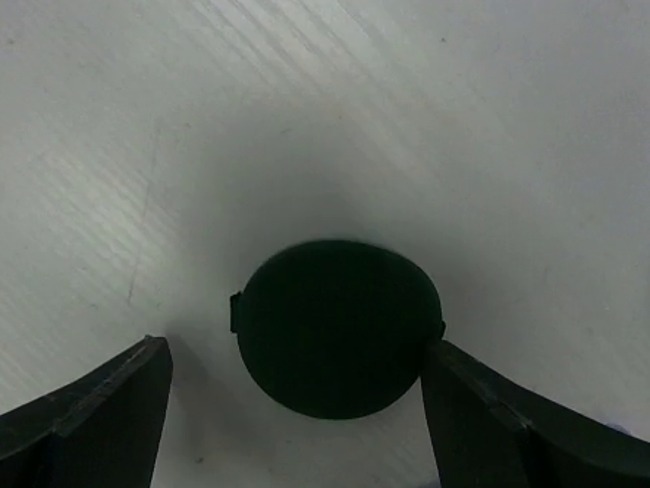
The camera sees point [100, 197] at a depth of 14.3 cm.
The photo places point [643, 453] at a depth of 7.4 cm.
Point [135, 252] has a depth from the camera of 14.6 cm.
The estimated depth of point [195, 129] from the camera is 14.1 cm.
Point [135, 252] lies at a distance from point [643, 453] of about 11.7 cm.
